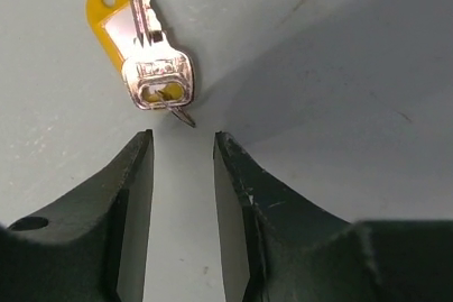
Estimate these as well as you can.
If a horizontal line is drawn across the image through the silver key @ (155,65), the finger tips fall below it.
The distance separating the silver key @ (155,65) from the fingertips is 1.1 inches.
